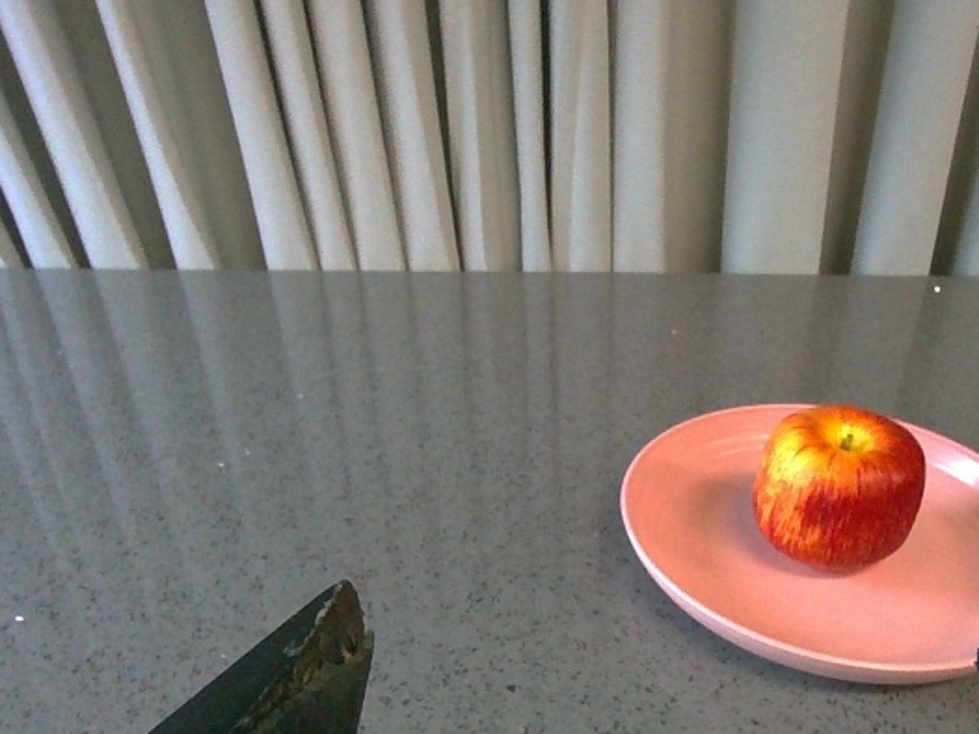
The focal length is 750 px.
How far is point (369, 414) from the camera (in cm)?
47.7
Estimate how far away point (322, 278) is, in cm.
73.2
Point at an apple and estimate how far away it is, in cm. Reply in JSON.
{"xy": [838, 490], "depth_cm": 29.4}
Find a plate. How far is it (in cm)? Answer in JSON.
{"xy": [708, 546], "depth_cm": 34.6}
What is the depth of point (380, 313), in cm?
63.9
